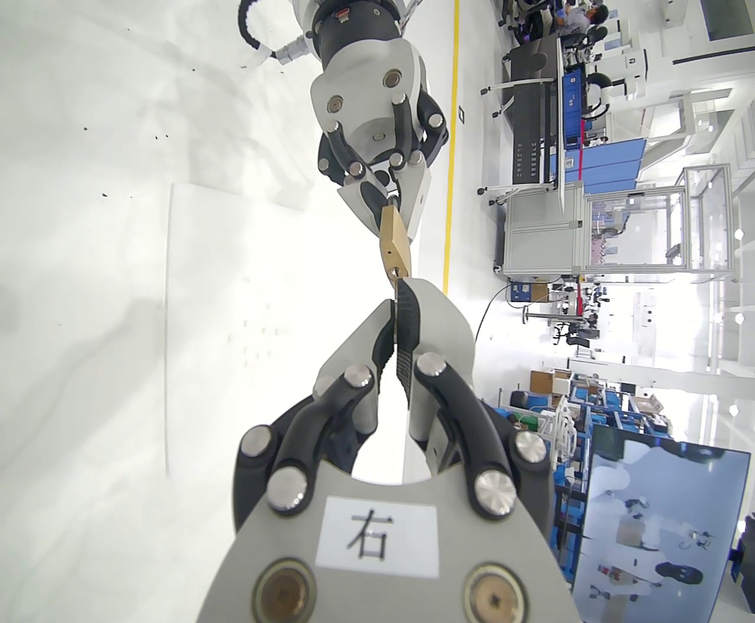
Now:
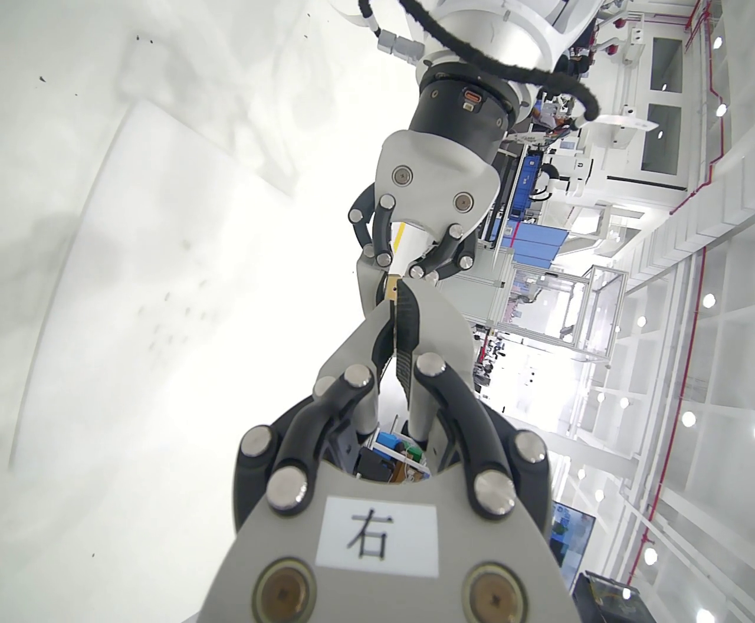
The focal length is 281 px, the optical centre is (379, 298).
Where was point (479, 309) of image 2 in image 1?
[560, 258]
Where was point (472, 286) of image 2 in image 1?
[544, 236]
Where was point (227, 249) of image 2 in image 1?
[278, 273]
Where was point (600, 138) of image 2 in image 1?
[648, 22]
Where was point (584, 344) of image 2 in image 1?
[699, 262]
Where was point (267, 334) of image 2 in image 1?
[333, 335]
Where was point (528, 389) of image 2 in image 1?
[648, 330]
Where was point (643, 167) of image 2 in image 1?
[711, 37]
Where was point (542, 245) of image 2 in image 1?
[618, 164]
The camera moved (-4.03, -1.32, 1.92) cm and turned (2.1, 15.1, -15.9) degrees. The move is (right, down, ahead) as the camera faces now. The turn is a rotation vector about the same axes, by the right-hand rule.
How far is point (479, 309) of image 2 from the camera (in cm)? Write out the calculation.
Match in image 1: (560, 258)
Lens distortion: small
Corrected for the turn = (560, 258) rotated by (-2.1, -15.1, 15.9) degrees = (471, 308)
Parallax in x = 471 − 479 = -8 px, too small to triangulate
Estimated depth ≈ 313.4 cm
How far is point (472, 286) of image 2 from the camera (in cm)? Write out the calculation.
Match in image 1: (544, 236)
Lens distortion: small
Corrected for the turn = (544, 236) rotated by (-2.1, -15.1, 15.9) degrees = (464, 285)
Parallax in x = 464 − 472 = -8 px, too small to triangulate
Estimated depth ≈ 321.3 cm
